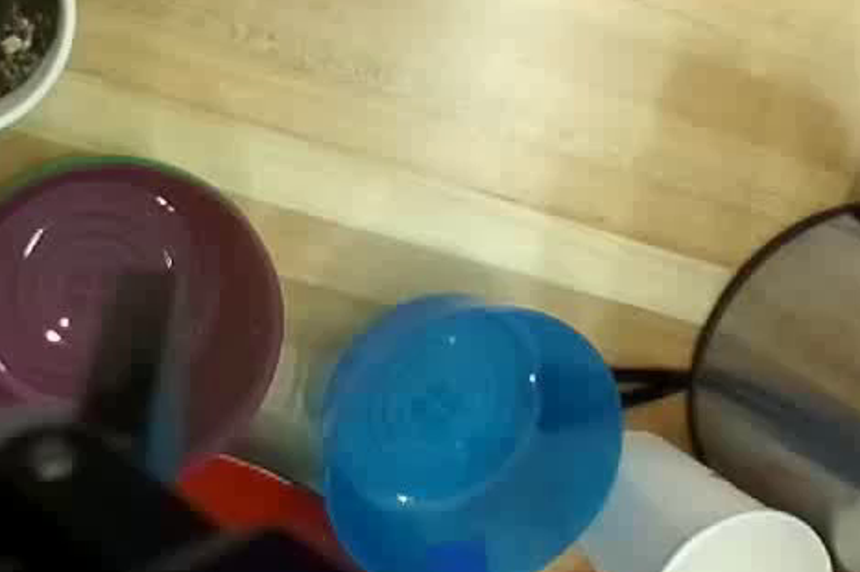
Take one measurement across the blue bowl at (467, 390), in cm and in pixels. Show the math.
Real size: about 11.5 cm
Edges: (325, 448), (619, 448)
Size in the image = 619 - 325 = 294 px
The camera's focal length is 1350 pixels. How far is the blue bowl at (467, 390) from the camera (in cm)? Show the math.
Distance from the camera = focal length * real size / size in the image = 1350 * 11.5 / 294 = 52.8 cm
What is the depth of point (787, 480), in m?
0.54
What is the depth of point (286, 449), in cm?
53.8
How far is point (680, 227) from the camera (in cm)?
55.8
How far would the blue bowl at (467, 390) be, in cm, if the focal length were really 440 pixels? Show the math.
Distance from the camera = focal length * real size / size in the image = 440 * 11.5 / 294 = 17.2 cm
